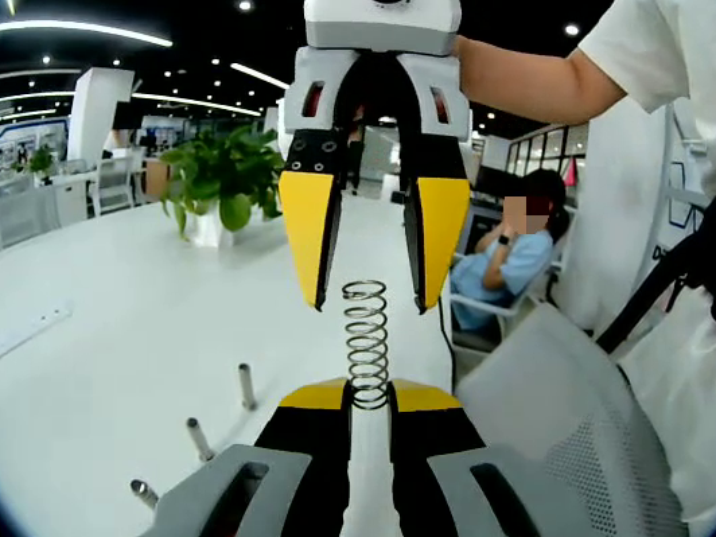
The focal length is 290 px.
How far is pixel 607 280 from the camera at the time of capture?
5.287 ft

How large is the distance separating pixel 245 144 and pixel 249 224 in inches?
14.24

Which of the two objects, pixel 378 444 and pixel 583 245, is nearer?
pixel 378 444

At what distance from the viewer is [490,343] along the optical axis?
107.3 centimetres

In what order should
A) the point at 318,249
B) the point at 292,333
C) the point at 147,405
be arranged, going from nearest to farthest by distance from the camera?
1. the point at 318,249
2. the point at 147,405
3. the point at 292,333

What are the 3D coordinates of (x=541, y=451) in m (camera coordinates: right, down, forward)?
(0.159, 0.164, 0.172)

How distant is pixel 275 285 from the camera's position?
0.520 m

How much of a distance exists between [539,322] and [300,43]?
16.200ft

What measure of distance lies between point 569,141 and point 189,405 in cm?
477.7

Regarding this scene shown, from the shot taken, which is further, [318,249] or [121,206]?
[121,206]

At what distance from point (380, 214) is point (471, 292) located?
1.844 ft

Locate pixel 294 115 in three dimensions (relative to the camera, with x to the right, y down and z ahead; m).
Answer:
(-0.027, -0.064, 0.105)

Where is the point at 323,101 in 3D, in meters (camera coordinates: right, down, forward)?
(-0.015, -0.071, 0.106)

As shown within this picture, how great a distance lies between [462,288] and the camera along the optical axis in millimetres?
1070

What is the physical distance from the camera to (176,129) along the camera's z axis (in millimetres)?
4714

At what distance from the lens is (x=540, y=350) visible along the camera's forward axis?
24.0 cm

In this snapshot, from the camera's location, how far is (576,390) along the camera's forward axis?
0.584 ft

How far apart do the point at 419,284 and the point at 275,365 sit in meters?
0.289

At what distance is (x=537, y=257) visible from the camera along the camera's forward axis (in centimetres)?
88.0

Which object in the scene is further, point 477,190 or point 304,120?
point 477,190

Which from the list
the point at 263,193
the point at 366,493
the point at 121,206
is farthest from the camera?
the point at 121,206

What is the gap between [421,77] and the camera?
0.110m

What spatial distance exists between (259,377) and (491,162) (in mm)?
6549
